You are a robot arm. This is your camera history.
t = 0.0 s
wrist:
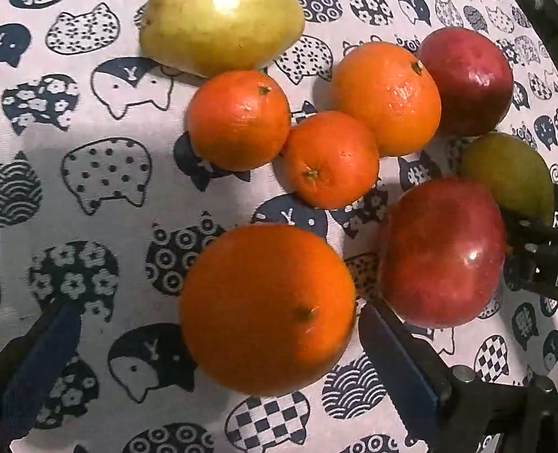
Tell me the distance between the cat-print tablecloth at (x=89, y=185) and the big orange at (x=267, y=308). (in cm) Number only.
9.3
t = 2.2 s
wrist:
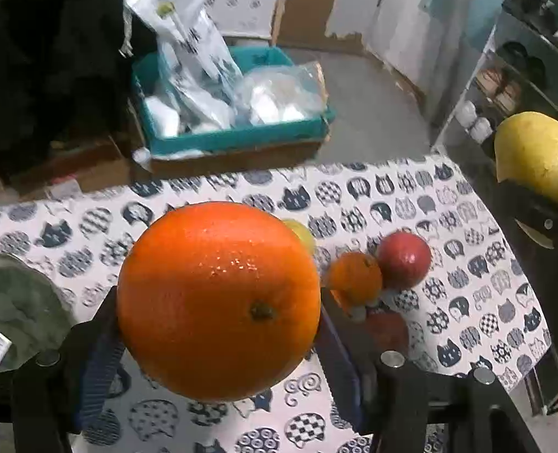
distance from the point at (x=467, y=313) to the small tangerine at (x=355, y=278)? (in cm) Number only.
20.9
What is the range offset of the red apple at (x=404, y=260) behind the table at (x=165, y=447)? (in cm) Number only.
14.5
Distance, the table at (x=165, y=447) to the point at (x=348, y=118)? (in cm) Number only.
130.7
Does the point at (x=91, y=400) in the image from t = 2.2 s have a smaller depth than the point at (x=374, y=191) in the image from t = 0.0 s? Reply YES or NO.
YES.
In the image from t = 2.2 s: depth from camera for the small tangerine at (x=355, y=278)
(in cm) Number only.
34.9
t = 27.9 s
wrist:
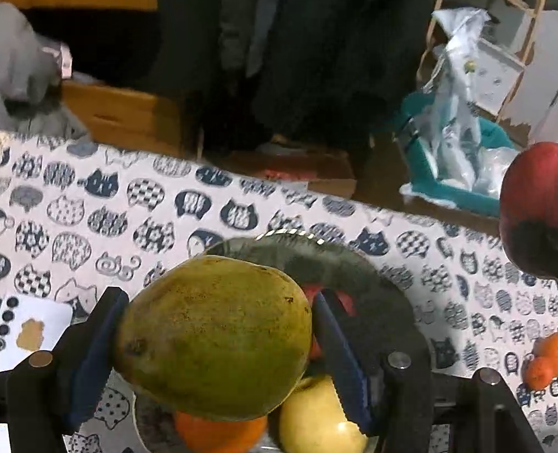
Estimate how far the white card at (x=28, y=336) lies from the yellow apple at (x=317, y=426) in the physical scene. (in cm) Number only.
24.2
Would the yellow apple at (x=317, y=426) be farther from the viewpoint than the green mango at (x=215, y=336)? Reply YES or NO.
YES.
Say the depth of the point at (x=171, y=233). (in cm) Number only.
32.3
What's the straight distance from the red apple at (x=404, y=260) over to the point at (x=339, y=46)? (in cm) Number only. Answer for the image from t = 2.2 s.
173.9
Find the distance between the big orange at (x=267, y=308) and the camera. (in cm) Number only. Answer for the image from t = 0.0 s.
10.0
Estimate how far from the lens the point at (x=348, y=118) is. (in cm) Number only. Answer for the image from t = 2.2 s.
131.1
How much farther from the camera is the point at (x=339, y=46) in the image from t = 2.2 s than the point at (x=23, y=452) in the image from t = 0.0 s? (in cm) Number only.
164.1
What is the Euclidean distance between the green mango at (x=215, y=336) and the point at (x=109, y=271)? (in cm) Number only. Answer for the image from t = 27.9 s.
24.8
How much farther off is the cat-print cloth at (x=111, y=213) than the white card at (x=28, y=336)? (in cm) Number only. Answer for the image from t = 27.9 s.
9.5
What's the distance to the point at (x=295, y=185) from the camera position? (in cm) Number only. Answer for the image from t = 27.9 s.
70.7
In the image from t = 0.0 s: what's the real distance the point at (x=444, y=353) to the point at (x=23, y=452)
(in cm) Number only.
21.6
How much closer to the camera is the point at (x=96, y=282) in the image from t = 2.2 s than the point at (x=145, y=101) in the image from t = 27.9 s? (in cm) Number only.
37.7
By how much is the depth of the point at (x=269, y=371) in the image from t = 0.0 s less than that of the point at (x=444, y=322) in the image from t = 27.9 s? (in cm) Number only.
21.2
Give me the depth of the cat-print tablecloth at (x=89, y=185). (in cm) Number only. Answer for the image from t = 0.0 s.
12.7
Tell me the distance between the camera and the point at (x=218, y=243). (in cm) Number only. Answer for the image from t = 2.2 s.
8.8
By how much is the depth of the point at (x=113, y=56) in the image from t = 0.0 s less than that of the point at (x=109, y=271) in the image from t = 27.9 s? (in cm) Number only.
14.7
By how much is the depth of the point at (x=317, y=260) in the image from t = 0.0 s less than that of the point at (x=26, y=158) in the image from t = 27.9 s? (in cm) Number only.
19.5
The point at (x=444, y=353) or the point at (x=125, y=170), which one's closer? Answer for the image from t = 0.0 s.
point at (x=125, y=170)
